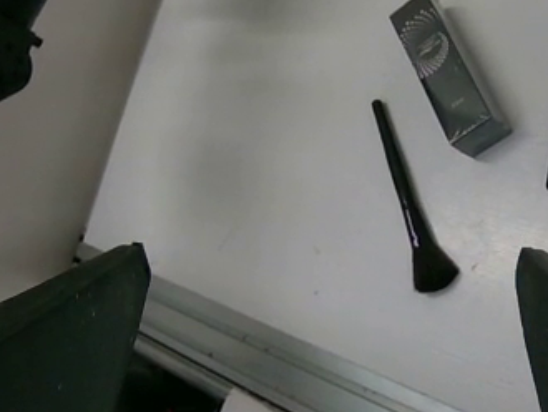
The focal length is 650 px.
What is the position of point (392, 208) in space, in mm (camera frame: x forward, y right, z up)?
(571, 105, -2)

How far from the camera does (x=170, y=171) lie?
800 mm

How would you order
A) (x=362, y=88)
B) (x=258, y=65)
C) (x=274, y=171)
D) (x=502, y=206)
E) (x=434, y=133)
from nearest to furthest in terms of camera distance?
1. (x=502, y=206)
2. (x=434, y=133)
3. (x=362, y=88)
4. (x=274, y=171)
5. (x=258, y=65)

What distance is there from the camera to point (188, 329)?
0.728m

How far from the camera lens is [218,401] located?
67.2 cm

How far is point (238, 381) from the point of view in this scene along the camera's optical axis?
2.181ft

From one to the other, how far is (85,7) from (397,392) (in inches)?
25.65

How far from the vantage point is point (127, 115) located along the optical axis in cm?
89.0

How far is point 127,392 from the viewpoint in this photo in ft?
2.380

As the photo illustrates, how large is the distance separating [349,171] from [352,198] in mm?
27

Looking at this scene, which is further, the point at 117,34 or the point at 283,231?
the point at 117,34

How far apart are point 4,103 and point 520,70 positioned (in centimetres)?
63.1

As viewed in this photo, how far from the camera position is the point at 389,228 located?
568mm

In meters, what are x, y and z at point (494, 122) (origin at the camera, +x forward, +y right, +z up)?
(0.485, 0.169, 0.065)

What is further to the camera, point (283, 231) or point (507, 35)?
point (283, 231)

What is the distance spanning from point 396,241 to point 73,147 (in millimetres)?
527

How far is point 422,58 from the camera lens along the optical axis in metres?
0.532
